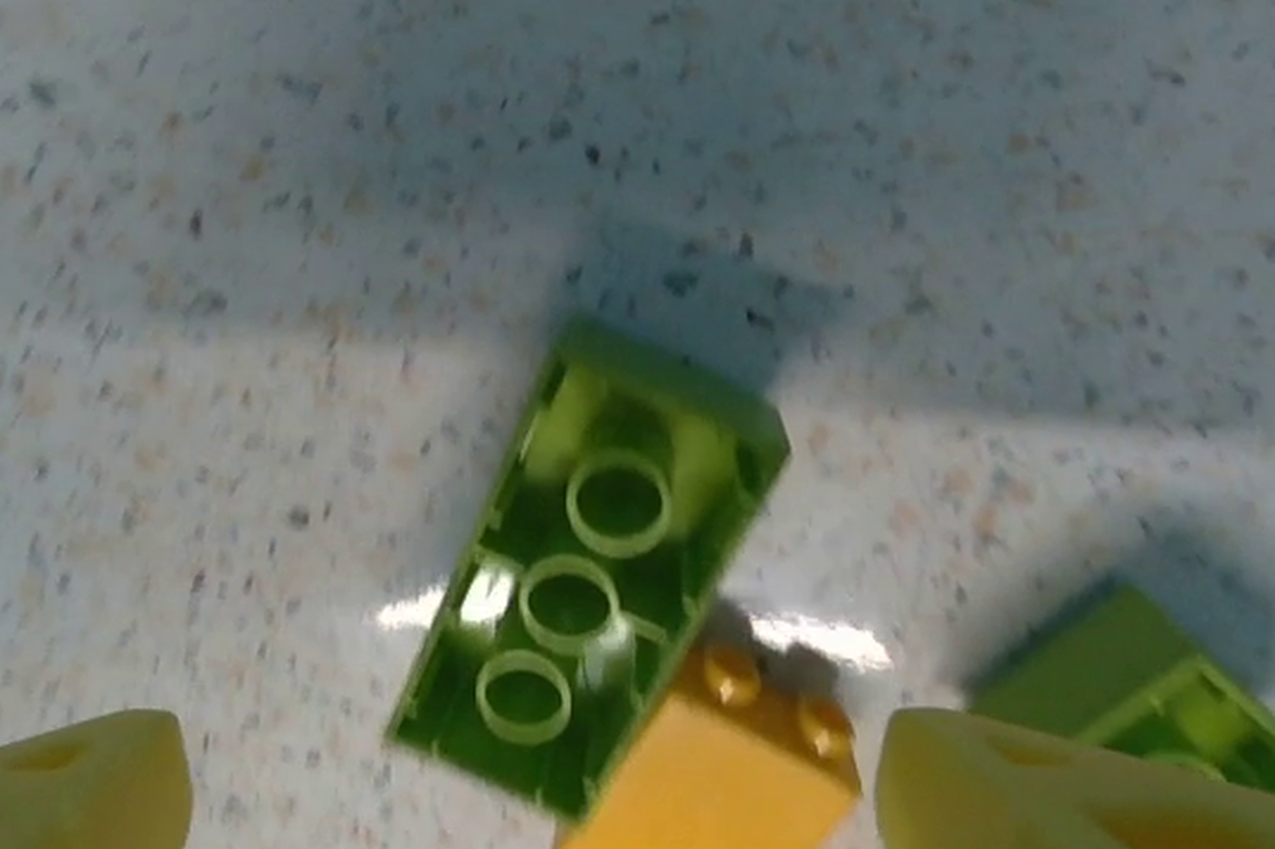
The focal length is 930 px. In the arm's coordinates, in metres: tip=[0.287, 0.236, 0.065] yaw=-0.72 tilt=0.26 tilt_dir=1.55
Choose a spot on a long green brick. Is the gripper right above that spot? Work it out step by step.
Long green brick: at (588, 605)
Going straight down, the gripper lands at: (570, 612)
Offset right in the picture ≈ 0.002 m
Offset up in the picture ≈ 0.001 m
Picture right, in the arm's axes = (cos(yaw), sin(yaw)) = (cos(-0.72), sin(-0.72)) = (0.752, -0.659)
Picture up, in the arm's axes = (-sin(yaw), cos(yaw)) = (0.659, 0.752)
Move = offset right × picture right + offset up × picture up = 0.002 × (0.752, -0.659) + 0.001 × (0.659, 0.752) = (0.002, -0.001) m
New position = tip + move = (0.287, 0.236) + (0.002, -0.001) = (0.289, 0.235) m
Distance to move = √(0.002² + (-0.001)²) = 0.002 m
Lined up (within 0.02 m)? 0.002 < 0.02, so yes
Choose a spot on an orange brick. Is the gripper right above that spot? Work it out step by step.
Orange brick: at (705, 831)
Going straight down, the gripper lands at: (570, 612)
Offset right in the picture ≈ 0.020 m
Offset up in the picture ≈ -0.037 m
Picture right, in the arm's axes = (cos(yaw), sin(yaw)) = (cos(-0.72), sin(-0.72)) = (0.752, -0.659)
Picture up, in the arm's axes = (-sin(yaw), cos(yaw)) = (0.659, 0.752)
Move = offset right × picture right + offset up × picture up = 0.020 × (0.752, -0.659) + (-0.037) × (0.659, 0.752) = (-0.009, -0.041) m
New position = tip + move = (0.287, 0.236) + (-0.009, -0.041) = (0.278, 0.195) m
Distance to move = √((-0.009)² + (-0.041)²) = 0.042 m
Lined up (within 0.02 m)? 0.042 ≥ 0.02, so no
